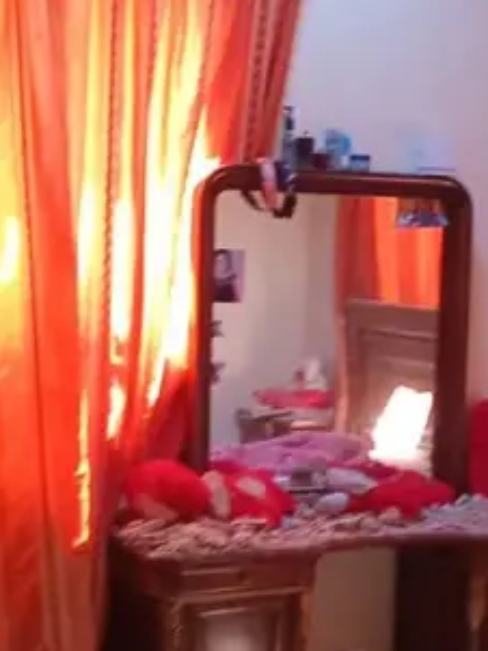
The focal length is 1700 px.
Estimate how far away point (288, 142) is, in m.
3.993
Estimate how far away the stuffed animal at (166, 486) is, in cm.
370.9
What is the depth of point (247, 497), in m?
3.791
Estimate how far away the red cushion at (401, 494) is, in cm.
398.8
